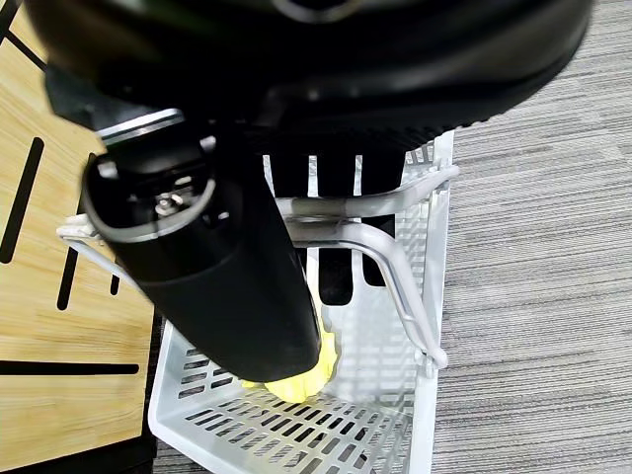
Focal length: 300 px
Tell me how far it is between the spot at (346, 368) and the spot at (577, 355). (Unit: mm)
~441 millimeters
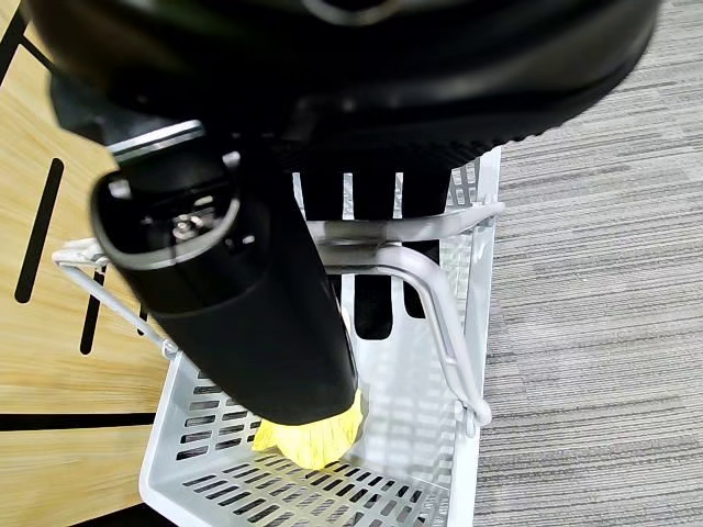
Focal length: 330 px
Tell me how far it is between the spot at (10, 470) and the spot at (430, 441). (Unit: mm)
~419 millimeters
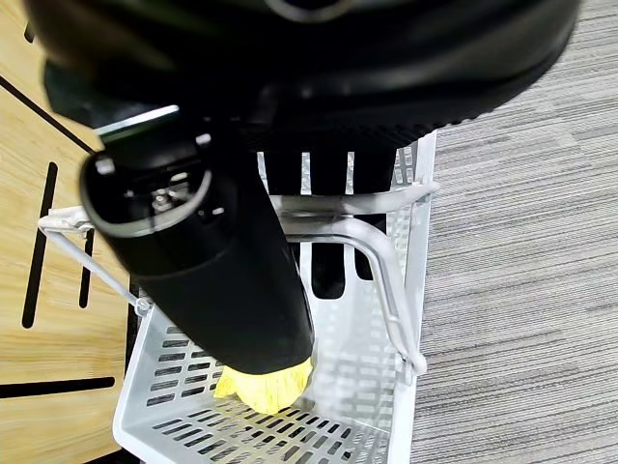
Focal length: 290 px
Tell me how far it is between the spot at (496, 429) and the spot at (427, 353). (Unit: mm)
~155 millimeters
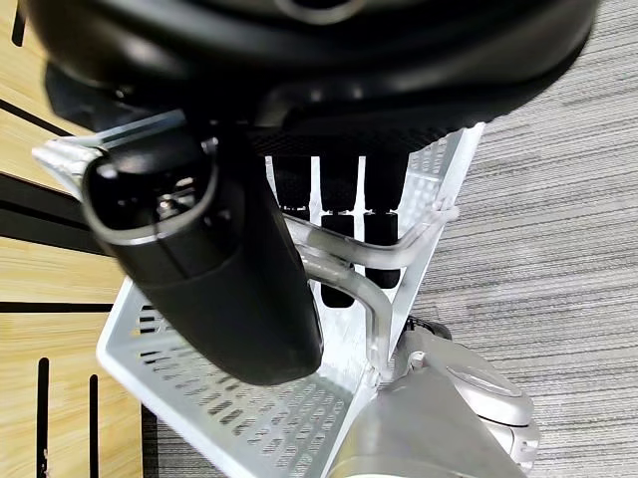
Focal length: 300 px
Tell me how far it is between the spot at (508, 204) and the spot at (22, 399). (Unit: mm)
~864 millimeters
